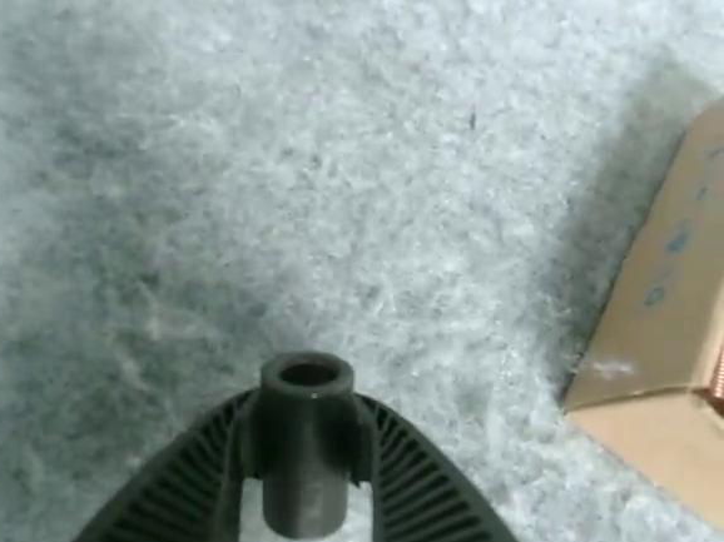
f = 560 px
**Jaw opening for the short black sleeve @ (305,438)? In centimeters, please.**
2.5 centimeters.

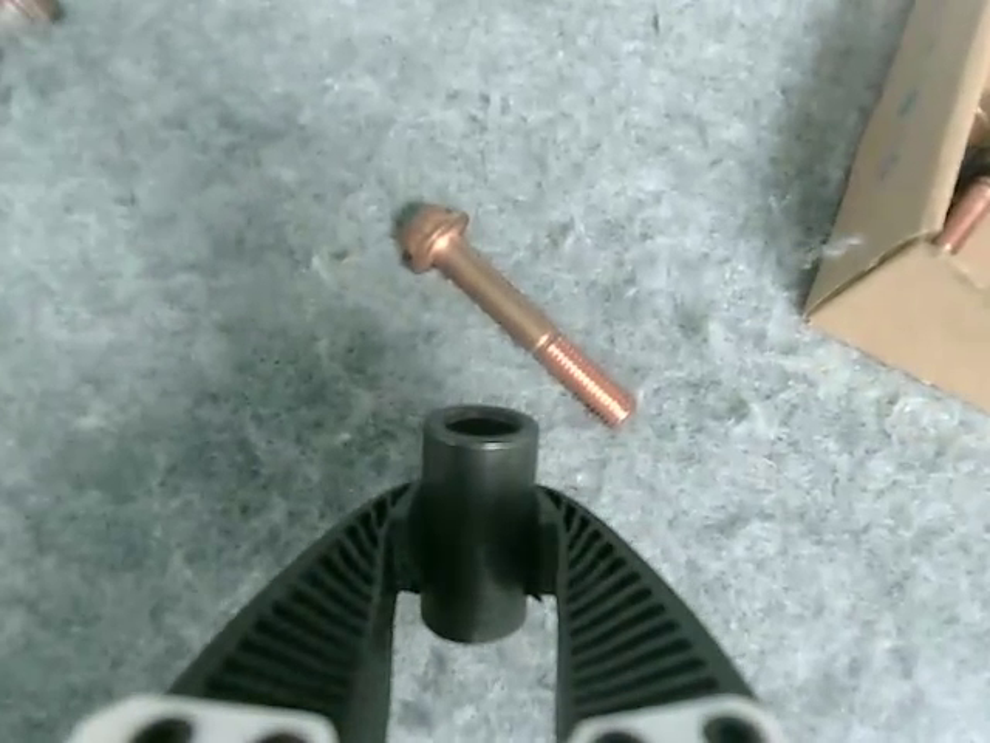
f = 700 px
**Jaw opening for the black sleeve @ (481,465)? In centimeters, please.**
2.2 centimeters.

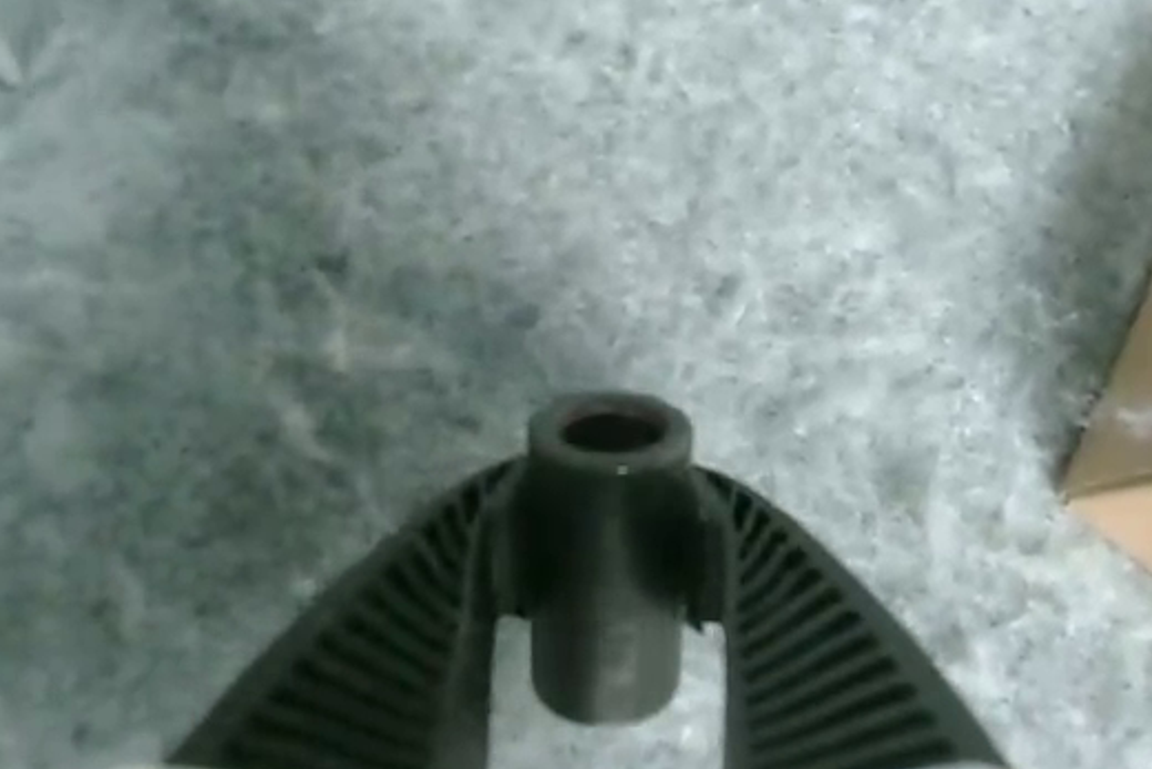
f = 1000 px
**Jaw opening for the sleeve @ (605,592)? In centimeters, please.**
2.5 centimeters.

